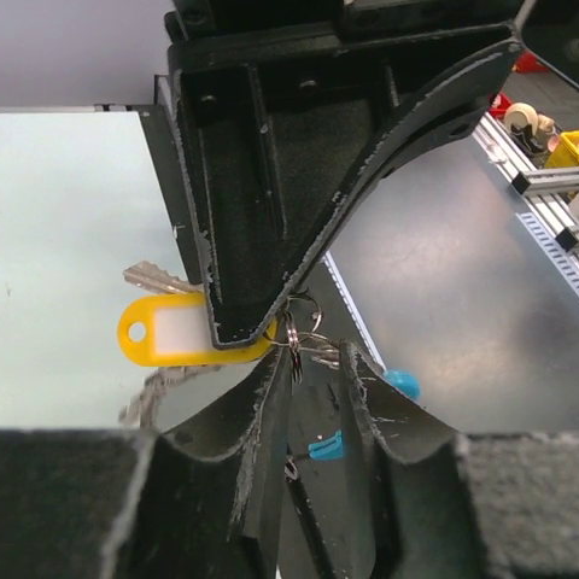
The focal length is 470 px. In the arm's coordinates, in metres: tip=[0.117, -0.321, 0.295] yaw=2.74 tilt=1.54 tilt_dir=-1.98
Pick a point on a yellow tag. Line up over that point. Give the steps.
Yellow tag: at (173, 320)
Spot straight below the gripper: (227, 529)
Offset right in the picture ≈ -0.043 m
Offset up in the picture ≈ 0.004 m
Picture right, in the arm's axes = (cos(yaw), sin(yaw)) = (cos(2.74), sin(2.74)) = (-0.920, 0.391)
Picture up, in the arm's axes = (-sin(yaw), cos(yaw)) = (-0.391, -0.920)
Move = offset right × picture right + offset up × picture up = -0.043 × (-0.920, 0.391) + 0.004 × (-0.391, -0.920) = (0.038, -0.020) m
Goal = tip + move = (0.117, -0.321) + (0.038, -0.020) = (0.155, -0.341) m
Length of the move = √(0.038² + (-0.020)²) = 0.043 m
Lined up before the move (within 0.02 m)? 0.043 ≥ 0.02, so no
